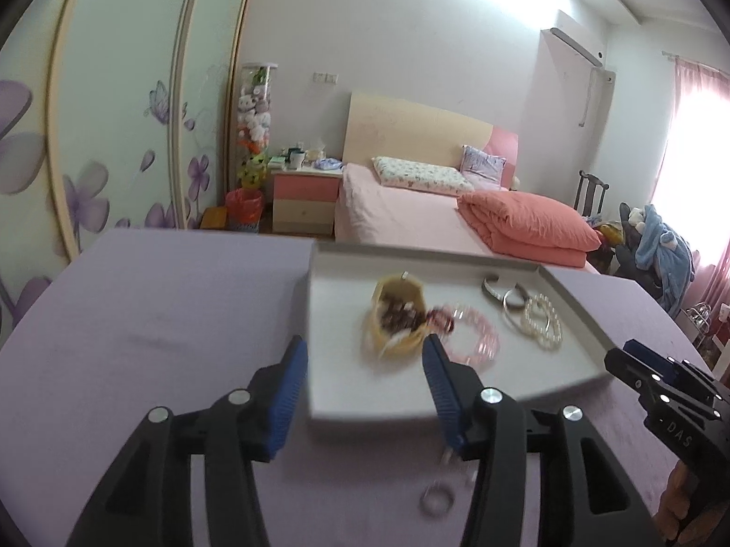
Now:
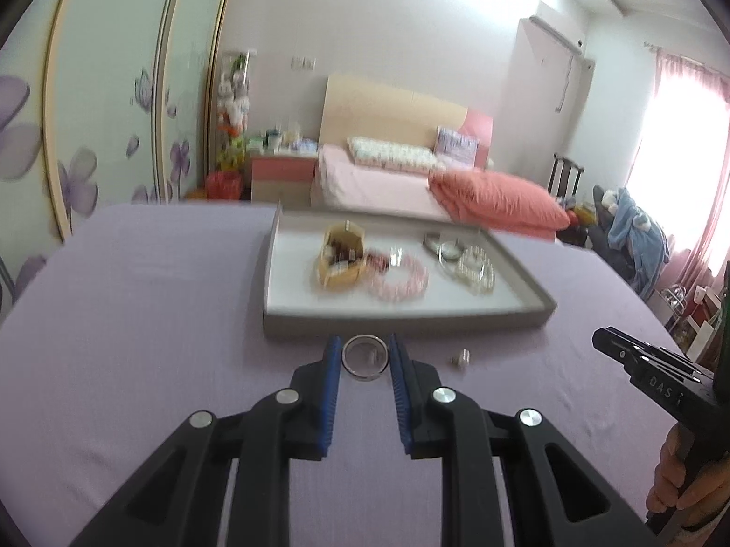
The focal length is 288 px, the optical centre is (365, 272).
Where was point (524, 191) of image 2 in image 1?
[556, 212]
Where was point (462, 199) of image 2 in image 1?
[494, 222]
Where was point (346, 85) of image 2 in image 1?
[370, 102]
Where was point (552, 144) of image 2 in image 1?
[576, 160]
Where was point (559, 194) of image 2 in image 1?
[585, 213]
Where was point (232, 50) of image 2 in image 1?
[252, 63]
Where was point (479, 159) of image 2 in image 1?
[505, 177]
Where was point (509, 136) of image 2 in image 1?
[534, 153]
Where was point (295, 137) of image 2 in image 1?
[318, 155]
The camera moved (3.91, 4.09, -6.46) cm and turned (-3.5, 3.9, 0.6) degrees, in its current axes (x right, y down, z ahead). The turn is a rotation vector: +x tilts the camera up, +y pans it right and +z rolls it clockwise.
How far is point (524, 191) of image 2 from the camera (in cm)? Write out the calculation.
Match in image 1: (556, 212)
Lens distortion: too large to triangulate
Depth ≈ 129.6 cm
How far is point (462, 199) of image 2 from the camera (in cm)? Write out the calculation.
Match in image 1: (494, 222)
Lens distortion: too large to triangulate
Depth ≈ 131.4 cm
